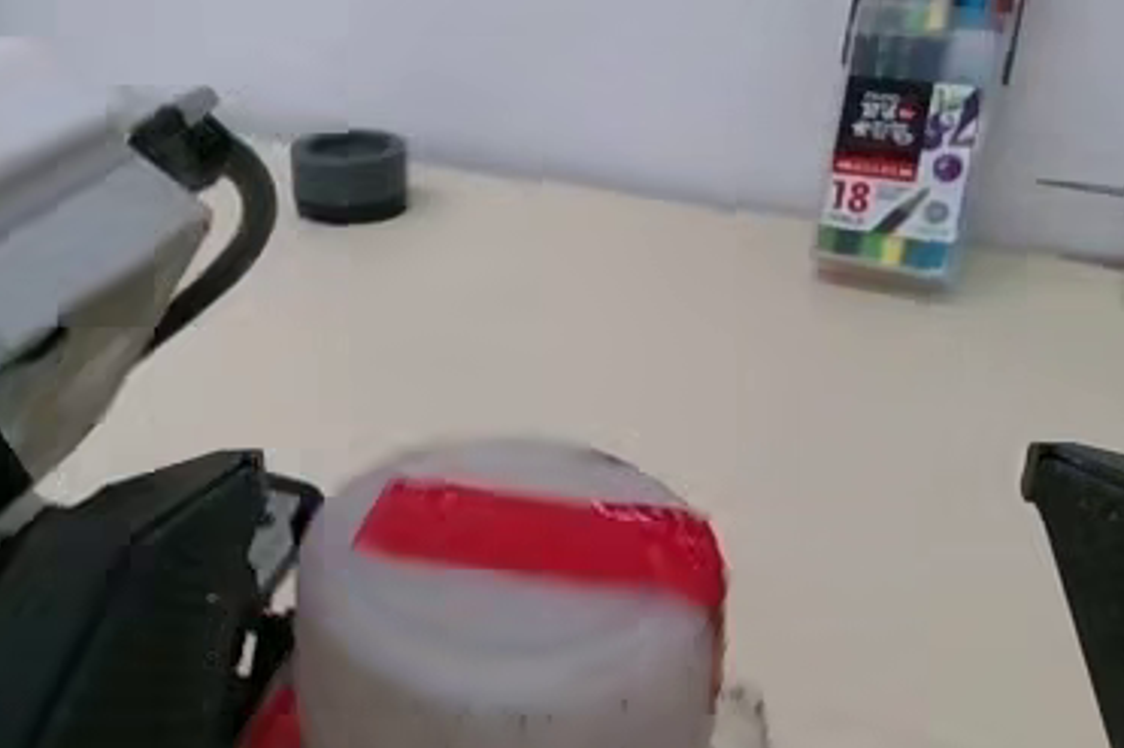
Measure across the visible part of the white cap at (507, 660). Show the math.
Actual span: about 3.9 cm
Edge pixels: (295, 660), (719, 660)
Span in the image = 719 - 295 = 424 px
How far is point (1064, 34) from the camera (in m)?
0.599
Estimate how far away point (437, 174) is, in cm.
72.7
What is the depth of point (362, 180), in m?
0.649
